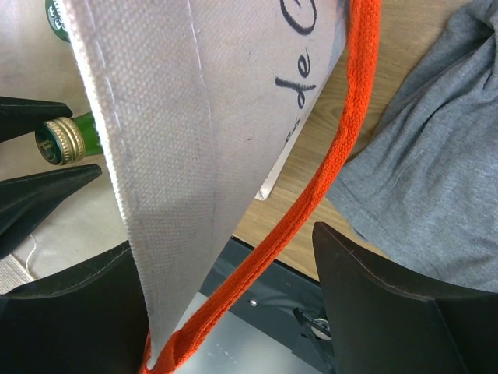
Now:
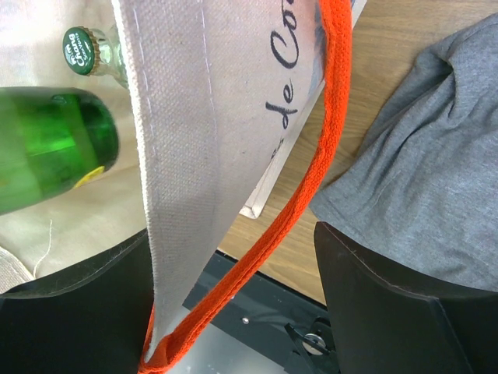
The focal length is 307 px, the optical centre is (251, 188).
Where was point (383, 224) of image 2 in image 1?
[401, 209]
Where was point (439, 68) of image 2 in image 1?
[475, 32]
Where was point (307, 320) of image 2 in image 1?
[317, 305]
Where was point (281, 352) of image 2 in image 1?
[289, 335]
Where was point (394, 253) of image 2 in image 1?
[412, 240]
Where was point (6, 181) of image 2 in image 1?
moved
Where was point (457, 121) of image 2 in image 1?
[493, 93]
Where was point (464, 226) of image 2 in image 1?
[495, 212]
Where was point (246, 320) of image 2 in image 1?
[254, 303]
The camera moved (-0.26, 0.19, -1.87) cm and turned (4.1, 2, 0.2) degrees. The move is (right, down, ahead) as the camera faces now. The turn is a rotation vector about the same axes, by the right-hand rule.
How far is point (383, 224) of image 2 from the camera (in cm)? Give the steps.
Match in image 1: (401, 209)
Lens distortion: small
Without the rotation = (401, 209) rotated by (-4.1, -2, -0.2) degrees = (389, 230)
Disparity in x = 389 - 383 = 6 px, too small to triangulate
Depth by eye ≈ 26.6 cm
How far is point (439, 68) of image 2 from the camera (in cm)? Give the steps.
Match in image 1: (475, 32)
Lens distortion: small
Without the rotation = (475, 32) rotated by (-4.1, -2, -0.2) degrees = (452, 61)
Disparity in x = 452 - 439 = 13 px
Pixels from centre = 452 - 251 = 201 px
Depth = (focal length × move right - pixels from centre × move ahead) / disparity = (307 × (-0.26) - 201 × (-1.87)) / 13 = (-79.82 - (-375.87)) / 13 = 296.05 / 13 = 22.8 cm
